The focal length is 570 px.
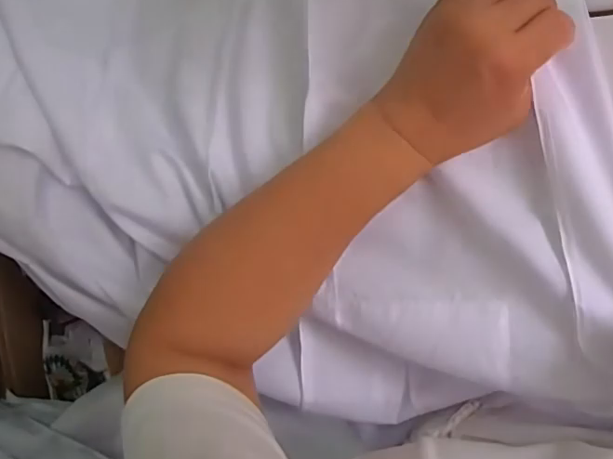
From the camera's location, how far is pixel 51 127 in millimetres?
410

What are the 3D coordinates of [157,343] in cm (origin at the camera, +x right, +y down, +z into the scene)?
(-9.0, 6.8, 32.4)

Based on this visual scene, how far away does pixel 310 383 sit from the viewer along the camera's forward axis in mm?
412

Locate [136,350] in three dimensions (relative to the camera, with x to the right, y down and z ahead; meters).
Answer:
(-0.107, 0.074, 0.331)

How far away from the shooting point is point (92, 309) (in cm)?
43.6

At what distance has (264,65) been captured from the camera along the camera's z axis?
369mm

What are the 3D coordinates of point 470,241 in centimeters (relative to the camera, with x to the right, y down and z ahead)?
(9.7, 0.8, 33.2)

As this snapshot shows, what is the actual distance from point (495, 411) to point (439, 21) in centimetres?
27.9

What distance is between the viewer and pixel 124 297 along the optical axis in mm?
422

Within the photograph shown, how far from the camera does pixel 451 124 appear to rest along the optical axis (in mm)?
282

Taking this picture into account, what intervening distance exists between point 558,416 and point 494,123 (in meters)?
0.22

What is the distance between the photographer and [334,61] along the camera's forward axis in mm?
349

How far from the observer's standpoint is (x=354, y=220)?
318mm

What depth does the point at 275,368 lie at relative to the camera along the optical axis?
16.32 inches
